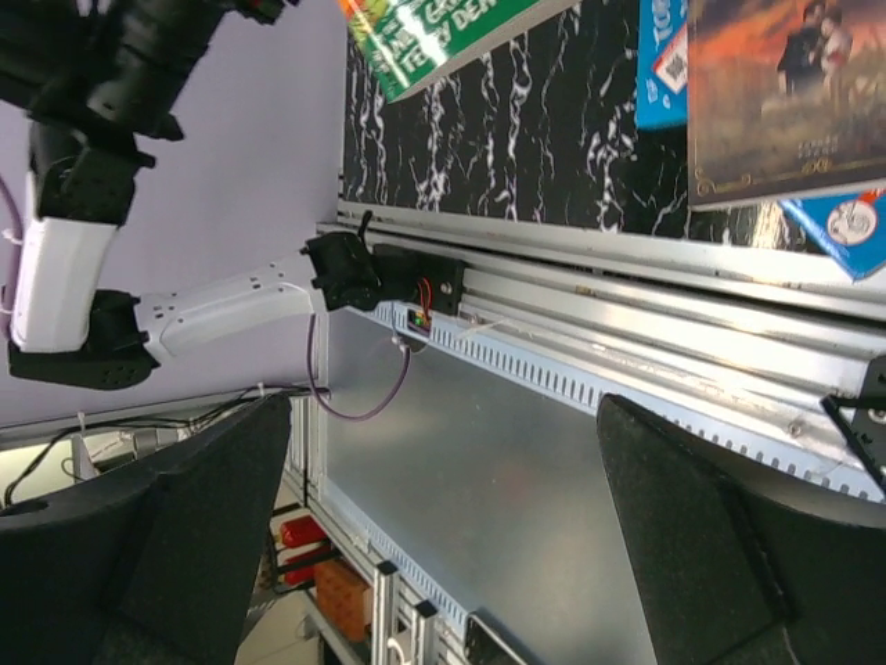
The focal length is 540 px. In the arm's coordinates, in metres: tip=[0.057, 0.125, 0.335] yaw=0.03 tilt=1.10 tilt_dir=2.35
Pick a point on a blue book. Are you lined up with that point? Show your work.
Blue book: at (845, 225)
Going straight down, the gripper lands at: (864, 316)
Error right in the picture ≈ 0.006 m (measured parallel to the ground, though from here the point appears left of the landing spot)
Error up in the picture ≈ 0.056 m
Picture right, in the arm's axes = (cos(yaw), sin(yaw)) = (cos(0.03), sin(0.03)) = (1.000, 0.030)
Picture up, in the arm's axes = (-sin(yaw), cos(yaw)) = (-0.030, 1.000)
Move = error right * picture right + error up * picture up = 0.006 * (1.000, 0.030) + 0.056 * (-0.030, 1.000) = (0.004, 0.056) m
New position = tip + move = (0.057, 0.125) + (0.004, 0.056) = (0.061, 0.181) m
Length of the move = sqrt(0.004^2 + 0.056^2) = 0.056 m
Lined up (within 0.02 m)? 0.056 >= 0.02, so no
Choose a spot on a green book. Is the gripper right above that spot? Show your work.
Green book: at (413, 42)
Going straight down, the gripper lands at: (864, 316)
Error right in the picture ≈ -0.157 m
Error up in the picture ≈ 0.161 m
Picture right, in the arm's axes = (cos(yaw), sin(yaw)) = (cos(0.03), sin(0.03)) = (1.000, 0.030)
Picture up, in the arm's axes = (-sin(yaw), cos(yaw)) = (-0.030, 1.000)
Move = error right * picture right + error up * picture up = -0.157 * (1.000, 0.030) + 0.161 * (-0.030, 1.000) = (-0.162, 0.156) m
New position = tip + move = (0.057, 0.125) + (-0.162, 0.156) = (-0.105, 0.281) m
Length of the move = sqrt((-0.162)^2 + 0.156^2) = 0.225 m
Lined up (within 0.02 m)? 0.225 >= 0.02, so no
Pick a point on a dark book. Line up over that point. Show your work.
Dark book: at (785, 72)
Going straight down, the gripper lands at: (864, 316)
Error right in the picture ≈ -0.021 m
Error up in the picture ≈ 0.138 m
Picture right, in the arm's axes = (cos(yaw), sin(yaw)) = (cos(0.03), sin(0.03)) = (1.000, 0.030)
Picture up, in the arm's axes = (-sin(yaw), cos(yaw)) = (-0.030, 1.000)
Move = error right * picture right + error up * picture up = -0.021 * (1.000, 0.030) + 0.138 * (-0.030, 1.000) = (-0.025, 0.137) m
New position = tip + move = (0.057, 0.125) + (-0.025, 0.137) = (0.032, 0.262) m
Length of the move = sqrt((-0.025)^2 + 0.137^2) = 0.139 m
Lined up already (within 0.02 m)? 0.139 >= 0.02, so no
